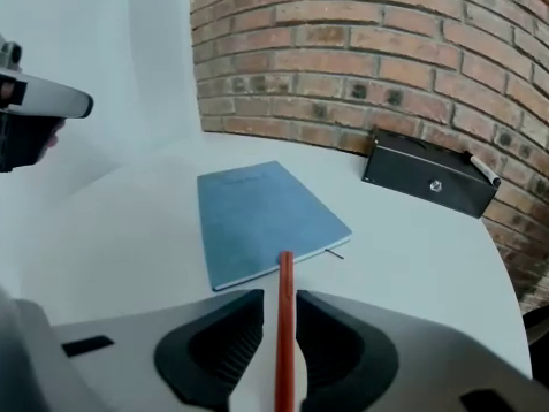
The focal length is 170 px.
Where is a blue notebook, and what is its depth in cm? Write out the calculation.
Position in the image: (256, 212)
Edges: (203, 235), (315, 198)
Span in pixels = sqrt((315 - 203)^2 + (235 - 198)^2) = 118 px
True span ≈ 15.4 cm
Depth = focal length * true span / span in pixels = 170 * 15.4 / 118 = 22.2 cm
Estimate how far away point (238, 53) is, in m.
0.371
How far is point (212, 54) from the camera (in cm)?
39.8
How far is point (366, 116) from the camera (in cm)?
34.3
